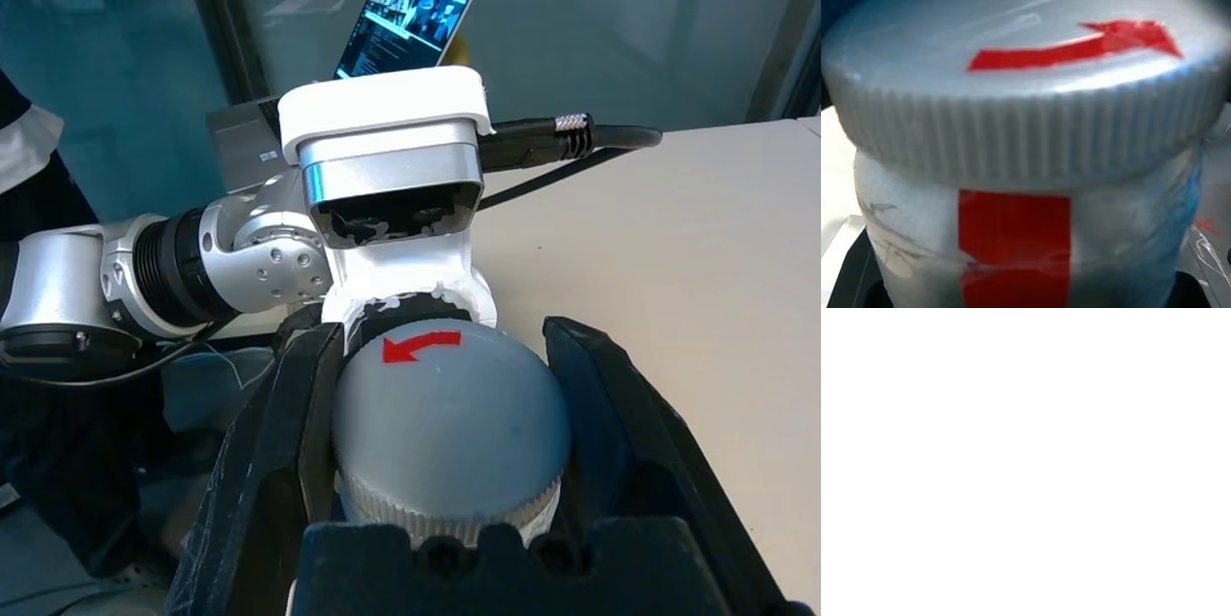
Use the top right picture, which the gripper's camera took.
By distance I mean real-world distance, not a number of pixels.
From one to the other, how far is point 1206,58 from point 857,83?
4.3cm

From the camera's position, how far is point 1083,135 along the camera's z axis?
4.9cm

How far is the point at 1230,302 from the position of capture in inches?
3.10

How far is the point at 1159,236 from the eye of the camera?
65mm

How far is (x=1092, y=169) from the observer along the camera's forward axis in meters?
0.052

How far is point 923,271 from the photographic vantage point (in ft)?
0.210

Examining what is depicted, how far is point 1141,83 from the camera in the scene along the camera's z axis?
48 mm

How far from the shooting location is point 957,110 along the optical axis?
0.154 feet

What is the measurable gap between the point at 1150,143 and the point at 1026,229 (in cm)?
2.0

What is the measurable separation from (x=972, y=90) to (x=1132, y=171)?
2.3 centimetres

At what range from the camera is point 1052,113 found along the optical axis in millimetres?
47

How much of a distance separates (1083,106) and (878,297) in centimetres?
6.3

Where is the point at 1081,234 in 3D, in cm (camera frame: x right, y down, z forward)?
(0.8, 1.1, 5.8)

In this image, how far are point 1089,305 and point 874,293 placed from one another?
0.045 metres

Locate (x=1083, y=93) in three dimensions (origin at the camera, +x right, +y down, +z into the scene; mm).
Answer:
(6, -7, 47)

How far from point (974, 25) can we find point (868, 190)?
3.1cm

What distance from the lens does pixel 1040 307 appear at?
64mm

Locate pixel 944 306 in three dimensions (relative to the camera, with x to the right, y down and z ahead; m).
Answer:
(-0.013, 0.025, 0.066)
